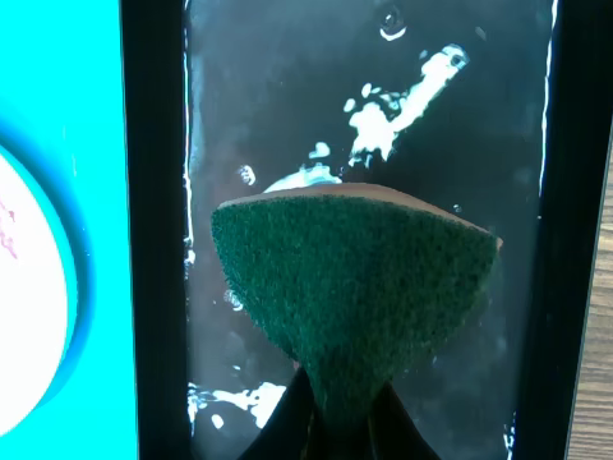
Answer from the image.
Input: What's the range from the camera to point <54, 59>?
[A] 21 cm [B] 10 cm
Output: [A] 21 cm
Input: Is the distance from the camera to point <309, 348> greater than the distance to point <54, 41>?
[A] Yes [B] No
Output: [B] No
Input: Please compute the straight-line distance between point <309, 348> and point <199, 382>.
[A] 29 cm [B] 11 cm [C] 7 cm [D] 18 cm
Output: [D] 18 cm
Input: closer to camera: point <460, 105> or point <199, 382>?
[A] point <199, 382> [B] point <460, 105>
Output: [B] point <460, 105>
